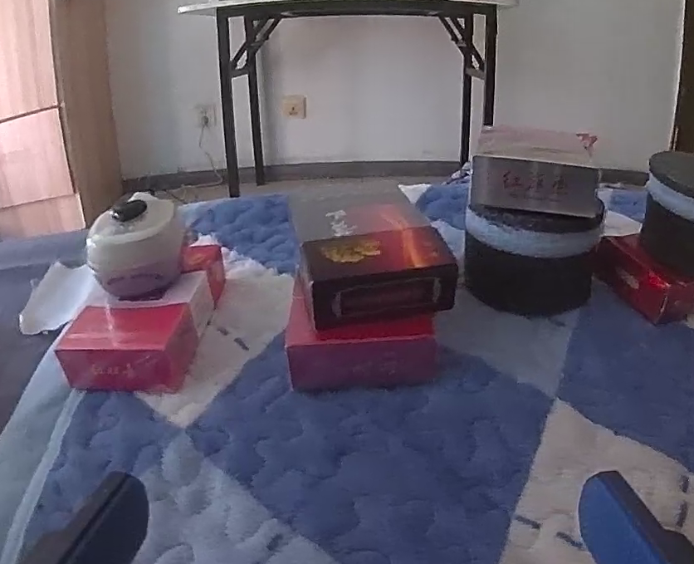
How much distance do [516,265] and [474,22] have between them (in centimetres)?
159.4

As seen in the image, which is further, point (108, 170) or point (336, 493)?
point (108, 170)

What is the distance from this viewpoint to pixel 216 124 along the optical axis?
174.6 centimetres

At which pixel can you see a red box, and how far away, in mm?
(127, 349), 165 mm

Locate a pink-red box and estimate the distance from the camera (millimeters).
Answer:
(359, 357), 167 millimeters

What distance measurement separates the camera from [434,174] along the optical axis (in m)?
1.816

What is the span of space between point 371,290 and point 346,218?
35 mm

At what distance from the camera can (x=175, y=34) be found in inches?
61.97

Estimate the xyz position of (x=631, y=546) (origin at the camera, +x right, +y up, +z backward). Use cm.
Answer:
(5.1, -4.7, -7.3)

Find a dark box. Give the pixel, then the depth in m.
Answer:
(376, 274), 0.163 m

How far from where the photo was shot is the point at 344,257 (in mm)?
168

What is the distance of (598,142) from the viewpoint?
5.843 feet

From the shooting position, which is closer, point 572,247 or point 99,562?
point 99,562

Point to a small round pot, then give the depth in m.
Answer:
(137,249), 0.189 m

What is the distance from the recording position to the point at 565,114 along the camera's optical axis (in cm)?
173.4

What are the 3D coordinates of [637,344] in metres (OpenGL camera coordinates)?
(0.123, -0.024, -0.191)

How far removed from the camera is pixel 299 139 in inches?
70.56

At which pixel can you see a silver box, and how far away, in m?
(534, 183), 0.184 m

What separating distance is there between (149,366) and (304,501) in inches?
2.87

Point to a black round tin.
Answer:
(534, 274)

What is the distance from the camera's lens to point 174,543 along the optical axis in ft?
0.406

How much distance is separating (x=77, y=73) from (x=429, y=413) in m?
1.671

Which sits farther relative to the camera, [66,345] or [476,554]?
[66,345]
